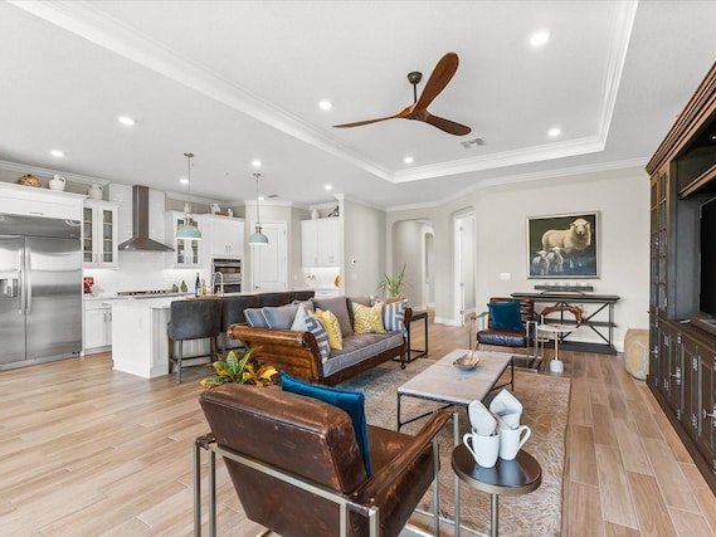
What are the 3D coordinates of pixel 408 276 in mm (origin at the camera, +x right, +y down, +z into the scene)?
(1392, 205, 9732)

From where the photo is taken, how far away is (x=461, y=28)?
8.45 feet

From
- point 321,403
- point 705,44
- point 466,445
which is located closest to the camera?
point 321,403

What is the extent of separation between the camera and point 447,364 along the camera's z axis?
10.4 ft

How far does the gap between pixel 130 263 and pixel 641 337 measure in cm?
794

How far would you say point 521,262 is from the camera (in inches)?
235

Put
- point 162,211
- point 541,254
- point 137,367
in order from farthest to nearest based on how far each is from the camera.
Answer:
point 162,211
point 541,254
point 137,367

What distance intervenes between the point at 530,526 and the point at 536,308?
4.68 meters

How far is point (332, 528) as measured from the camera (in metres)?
1.15

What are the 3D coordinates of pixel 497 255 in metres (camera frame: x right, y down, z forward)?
(2.46, -0.22, 6.20)

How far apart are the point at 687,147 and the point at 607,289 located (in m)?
3.17

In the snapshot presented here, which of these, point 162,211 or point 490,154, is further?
point 162,211

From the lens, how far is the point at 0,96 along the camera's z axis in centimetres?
343

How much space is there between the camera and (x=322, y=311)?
3.96m

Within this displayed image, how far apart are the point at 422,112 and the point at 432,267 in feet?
28.9

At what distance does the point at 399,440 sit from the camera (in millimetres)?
1670

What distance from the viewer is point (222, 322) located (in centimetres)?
471

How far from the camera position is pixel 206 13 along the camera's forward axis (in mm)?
2461

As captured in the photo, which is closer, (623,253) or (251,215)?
(623,253)

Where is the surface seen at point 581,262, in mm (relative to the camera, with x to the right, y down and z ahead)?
(3506, -98, 5464)

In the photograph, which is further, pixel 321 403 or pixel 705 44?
pixel 705 44

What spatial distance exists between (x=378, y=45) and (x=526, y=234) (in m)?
4.27

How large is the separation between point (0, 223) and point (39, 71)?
301cm
